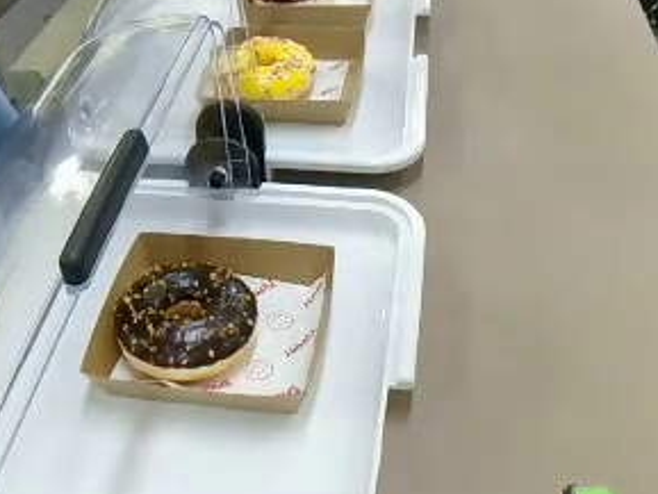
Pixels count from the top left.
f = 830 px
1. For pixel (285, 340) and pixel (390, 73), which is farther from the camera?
pixel (390, 73)
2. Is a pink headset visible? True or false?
false
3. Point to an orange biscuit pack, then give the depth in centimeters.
no orange biscuit pack in this image
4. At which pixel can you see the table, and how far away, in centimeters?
(558, 294), 63.5 cm
